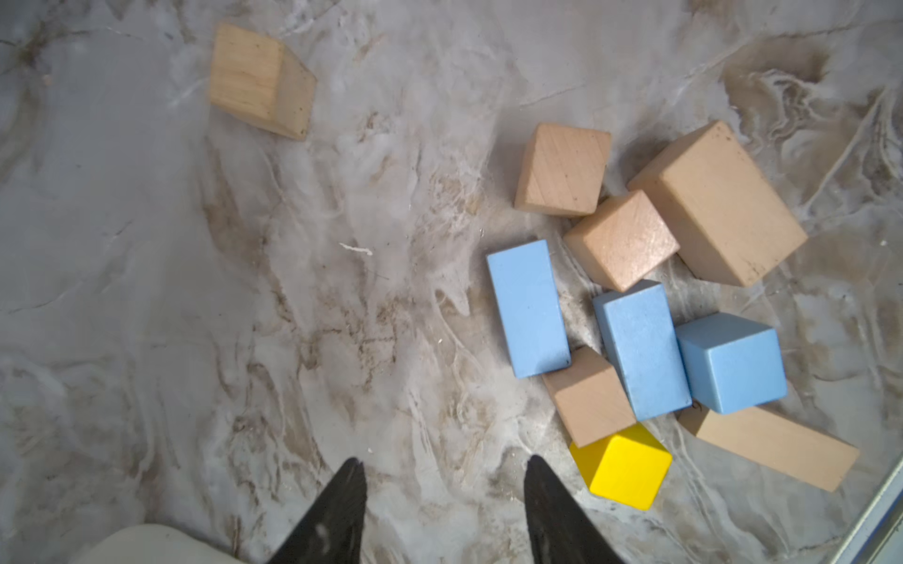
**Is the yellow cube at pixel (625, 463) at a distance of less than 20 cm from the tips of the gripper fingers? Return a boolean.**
true

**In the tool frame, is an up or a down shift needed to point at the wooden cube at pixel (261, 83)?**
up

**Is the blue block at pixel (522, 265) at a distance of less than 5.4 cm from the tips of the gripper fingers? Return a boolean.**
false

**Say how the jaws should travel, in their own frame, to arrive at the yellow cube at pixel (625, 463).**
8.3 cm right, then 4.5 cm down, then 3.4 cm forward

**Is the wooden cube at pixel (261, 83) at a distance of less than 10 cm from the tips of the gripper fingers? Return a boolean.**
false

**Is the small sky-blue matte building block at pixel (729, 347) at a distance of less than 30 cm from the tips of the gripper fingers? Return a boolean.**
true

